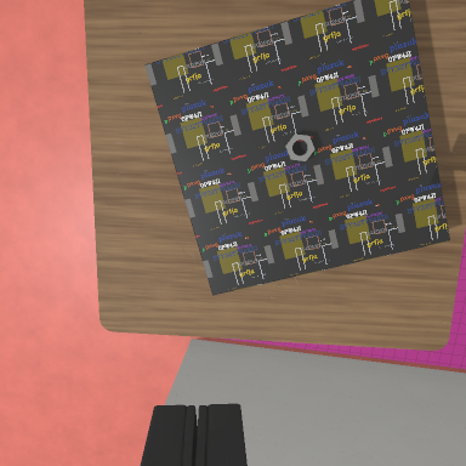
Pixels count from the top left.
Q: Camera view: the box located at (x=348, y=123) left or right of the gripper?
[A] right
[B] left
A: [A] right
Q: Which way is the nut located at (x=308, y=147), left or right of the gripper jaws?
[A] left
[B] right
A: [B] right
Q: Do we move right or left to line up with the point at (x=391, y=73)?
[A] right
[B] left
A: [A] right
Q: How far does the TCP still need to travel forward to reach the level of the box located at (x=348, y=123)?
[A] 4.3 inches
[B] 9.1 inches
A: [B] 9.1 inches
Q: What distance separates the nut located at (x=308, y=147) from the camera?
[A] 3.6 inches
[B] 8.0 inches
[C] 5.4 inches
[D] 12.0 inches
A: [D] 12.0 inches
Q: By how much, and which way, is the point at (x=342, y=220) off to the side of the gripper?
[A] left by 4.0 inches
[B] right by 4.0 inches
A: [B] right by 4.0 inches
